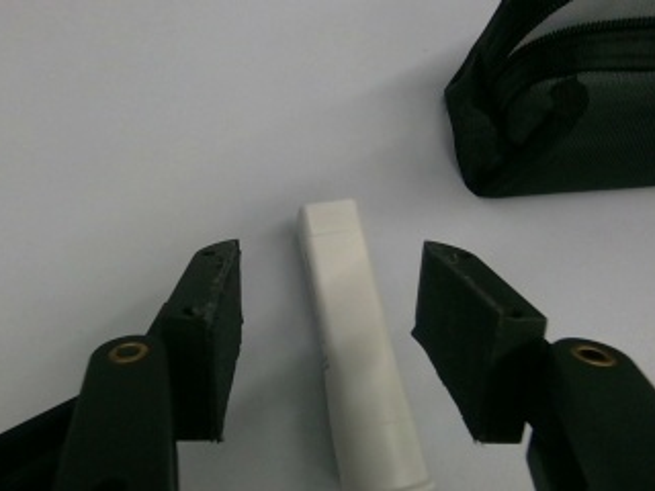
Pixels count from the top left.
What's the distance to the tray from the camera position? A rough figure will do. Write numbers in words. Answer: Not in the image
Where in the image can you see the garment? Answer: Not visible
